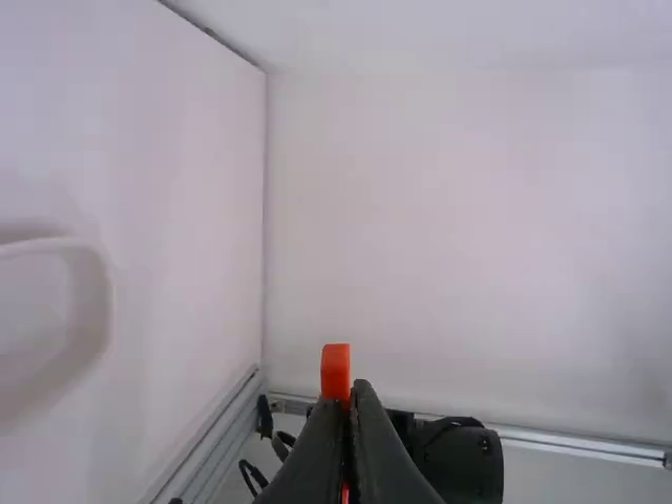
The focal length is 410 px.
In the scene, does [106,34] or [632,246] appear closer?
[106,34]

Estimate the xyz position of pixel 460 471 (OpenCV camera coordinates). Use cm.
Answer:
(7.7, 14.3, 27.0)

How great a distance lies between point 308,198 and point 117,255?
520 mm

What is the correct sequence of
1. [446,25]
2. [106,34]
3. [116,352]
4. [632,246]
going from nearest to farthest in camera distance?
[106,34] → [116,352] → [446,25] → [632,246]

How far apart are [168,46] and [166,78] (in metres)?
0.04

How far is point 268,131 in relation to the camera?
940mm

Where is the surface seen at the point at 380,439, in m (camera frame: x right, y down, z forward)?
(0.006, 0.030, 0.067)

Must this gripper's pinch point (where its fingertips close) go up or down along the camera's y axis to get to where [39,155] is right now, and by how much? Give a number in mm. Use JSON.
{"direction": "up", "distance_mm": 126}

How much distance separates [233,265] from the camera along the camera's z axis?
82.7 cm

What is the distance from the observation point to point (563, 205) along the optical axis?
86.1 cm

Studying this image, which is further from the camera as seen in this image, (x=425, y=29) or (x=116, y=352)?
(x=425, y=29)

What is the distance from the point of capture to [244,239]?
86.8 cm

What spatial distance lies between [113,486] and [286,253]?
1.893 feet

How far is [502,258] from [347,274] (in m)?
0.35

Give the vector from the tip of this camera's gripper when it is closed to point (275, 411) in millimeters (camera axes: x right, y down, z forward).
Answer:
(-169, 342, 898)

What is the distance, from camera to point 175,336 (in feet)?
2.07

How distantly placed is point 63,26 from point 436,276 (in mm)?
771

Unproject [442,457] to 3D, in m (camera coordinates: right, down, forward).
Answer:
(0.066, 0.136, 0.275)

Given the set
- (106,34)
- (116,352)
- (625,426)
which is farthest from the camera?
(625,426)

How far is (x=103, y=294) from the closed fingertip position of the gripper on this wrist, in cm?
40.8

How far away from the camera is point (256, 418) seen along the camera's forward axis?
926 mm

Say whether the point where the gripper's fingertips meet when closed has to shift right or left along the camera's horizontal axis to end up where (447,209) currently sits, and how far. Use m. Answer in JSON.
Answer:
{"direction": "right", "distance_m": 0.226}

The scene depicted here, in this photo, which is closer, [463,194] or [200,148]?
[200,148]

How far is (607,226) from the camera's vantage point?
33.58 inches

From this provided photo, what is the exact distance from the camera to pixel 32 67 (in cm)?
35.9

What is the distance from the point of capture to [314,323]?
1001mm

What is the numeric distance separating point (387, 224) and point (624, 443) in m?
0.71
